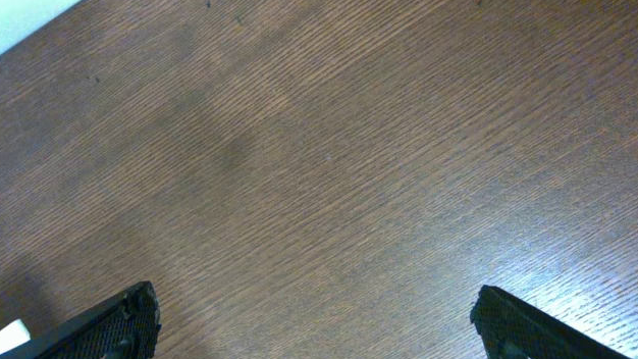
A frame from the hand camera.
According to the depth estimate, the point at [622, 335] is 20.9 cm from the camera.
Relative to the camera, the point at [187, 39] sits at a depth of 23.2 cm.
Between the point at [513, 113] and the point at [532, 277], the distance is 10.7 cm.
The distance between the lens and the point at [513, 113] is 21.6 cm.
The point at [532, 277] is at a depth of 21.3 cm.
